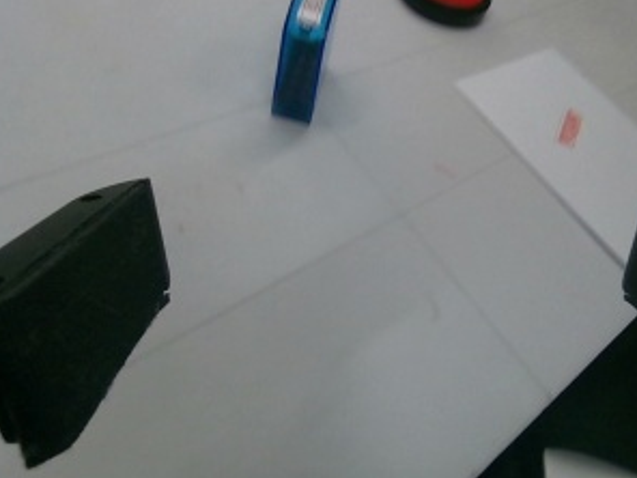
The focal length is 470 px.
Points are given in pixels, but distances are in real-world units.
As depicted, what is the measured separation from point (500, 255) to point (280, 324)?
11.4 centimetres

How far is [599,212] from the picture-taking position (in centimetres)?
25.1

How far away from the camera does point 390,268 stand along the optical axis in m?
0.211

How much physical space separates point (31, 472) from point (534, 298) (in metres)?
0.207

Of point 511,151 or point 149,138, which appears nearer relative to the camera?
point 149,138

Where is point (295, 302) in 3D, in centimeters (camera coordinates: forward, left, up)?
(19.5, 0.9, -2.6)

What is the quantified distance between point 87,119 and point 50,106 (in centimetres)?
1.7

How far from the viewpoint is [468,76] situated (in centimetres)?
29.0

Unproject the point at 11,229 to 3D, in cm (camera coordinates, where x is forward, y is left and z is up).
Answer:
(19.2, 11.8, 0.4)

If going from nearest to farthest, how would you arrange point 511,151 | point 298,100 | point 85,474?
point 85,474, point 298,100, point 511,151

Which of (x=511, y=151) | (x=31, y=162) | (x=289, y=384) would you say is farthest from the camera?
(x=511, y=151)

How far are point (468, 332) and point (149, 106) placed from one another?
184 mm

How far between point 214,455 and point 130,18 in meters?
0.229

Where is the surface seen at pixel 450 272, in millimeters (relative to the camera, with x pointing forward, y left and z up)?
(215, -63, -16)

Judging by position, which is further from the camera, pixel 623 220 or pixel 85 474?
pixel 623 220

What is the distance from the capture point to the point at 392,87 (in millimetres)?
273

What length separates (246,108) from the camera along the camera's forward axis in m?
0.245

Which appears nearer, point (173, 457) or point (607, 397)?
point (173, 457)

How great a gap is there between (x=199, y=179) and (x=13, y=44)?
0.117 m

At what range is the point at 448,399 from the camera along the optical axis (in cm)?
18.4

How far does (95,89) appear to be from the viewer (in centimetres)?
23.5

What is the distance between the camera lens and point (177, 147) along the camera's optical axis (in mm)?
225

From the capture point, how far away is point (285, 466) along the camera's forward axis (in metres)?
0.164
